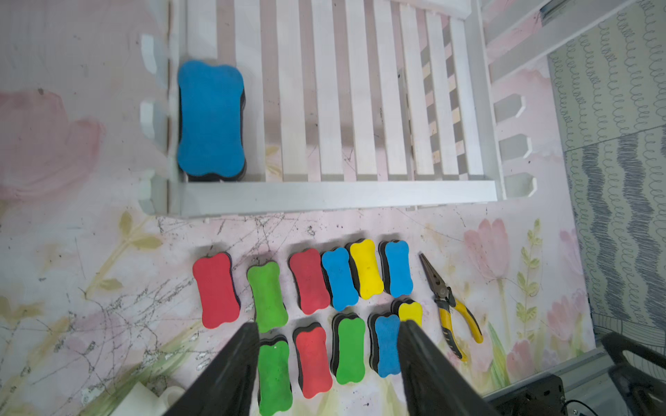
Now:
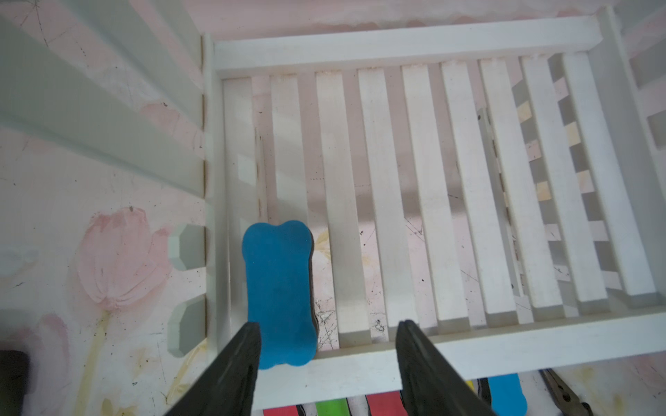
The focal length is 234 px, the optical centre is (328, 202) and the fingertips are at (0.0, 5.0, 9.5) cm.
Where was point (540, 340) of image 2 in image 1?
[418, 188]
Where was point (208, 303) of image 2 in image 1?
[171, 121]
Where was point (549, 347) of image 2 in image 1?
[423, 192]
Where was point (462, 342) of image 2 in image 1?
[371, 181]
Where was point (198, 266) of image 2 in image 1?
[164, 87]
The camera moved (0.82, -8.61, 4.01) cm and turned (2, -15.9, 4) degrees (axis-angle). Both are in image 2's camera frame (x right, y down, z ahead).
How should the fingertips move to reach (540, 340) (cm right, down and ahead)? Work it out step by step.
Same point in image 1: (418, 188)
Lens distortion: small
Corrected for the turn = (418, 188) rotated by (-2, 15.9, -4) degrees = (502, 185)
Parallax in y = 185 - 340 = -155 px
Pixels from centre = 185 - 202 = -17 px
Depth = (focal length · move down - pixels from centre · move ahead) / parallax = (234 · (-8.61) - (-17) · 4.01) / (-155) = (-2014.74 - (-68.17)) / (-155) = -1946.57 / (-155) = 12.6 cm
Right of the camera ≈ 11.5 cm
Down from the camera ≈ 7.1 cm
Offset = (right, down, depth) - fingertips = (11.5, 7.1, 12.6) - (0.0, 5.0, 9.5) = (11.5, 2.1, 3.1) cm
Between the fingers? no
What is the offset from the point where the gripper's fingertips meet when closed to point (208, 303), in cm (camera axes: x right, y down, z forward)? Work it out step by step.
Same point in image 1: (171, 121)
Lens distortion: small, but non-square pixels can throw off triangulation
Depth ≈ 12.4 cm
Right of the camera ≈ -6.4 cm
Down from the camera ≈ 5.0 cm
Offset = (right, down, depth) - fingertips = (-6.4, 5.0, 12.4) - (0.0, 5.0, 9.5) = (-6.4, 0.0, 2.9) cm
Between the fingers? no
